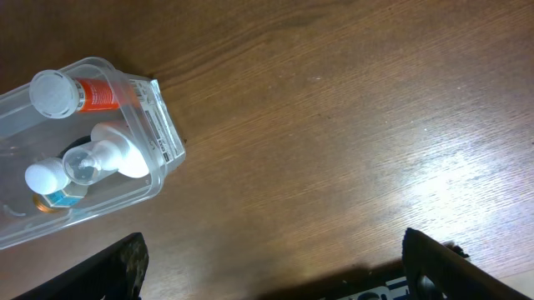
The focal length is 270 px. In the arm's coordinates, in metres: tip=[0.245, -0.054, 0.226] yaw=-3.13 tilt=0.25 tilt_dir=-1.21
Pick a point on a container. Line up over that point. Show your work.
Container: pixel (36, 136)
Spot straight below the gripper: (282, 139)
Offset right in the image: about -0.327 m
Offset up in the image: about -0.002 m
Image right, in the arm's axes = (cos(yaw), sin(yaw)) = (cos(-3.13), sin(-3.13)) = (-1.000, -0.012)
Image up, in the arm's axes = (-sin(yaw), cos(yaw)) = (0.012, -1.000)
Move = offset right * image right + offset up * image up = -0.327 * (-1.000, -0.012) + (-0.002) * (0.012, -1.000) = (0.327, 0.006) m
New position = tip + move = (0.245, -0.054) + (0.327, 0.006) = (0.572, -0.048) m
Distance to move = sqrt(0.327^2 + 0.006^2) = 0.327 m
Lined up before moving (within 0.02 m)? 0.327 >= 0.02, so no
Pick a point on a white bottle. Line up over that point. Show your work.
White bottle: pixel (110, 154)
Spot straight below the gripper: (282, 139)
Offset right in the image: about -0.137 m
Offset up in the image: about 0.005 m (measured parallel to the ground, though from here the point appears below the landing spot)
Image right, in the arm's axes = (cos(yaw), sin(yaw)) = (cos(-3.13), sin(-3.13)) = (-1.000, -0.012)
Image up, in the arm's axes = (-sin(yaw), cos(yaw)) = (0.012, -1.000)
Move = offset right * image right + offset up * image up = -0.137 * (-1.000, -0.012) + 0.005 * (0.012, -1.000) = (0.137, -0.003) m
New position = tip + move = (0.245, -0.054) + (0.137, -0.003) = (0.382, -0.057) m
Distance to move = sqrt(0.137^2 + (-0.003)^2) = 0.137 m
Lined up before moving (within 0.02 m)? 0.137 >= 0.02, so no
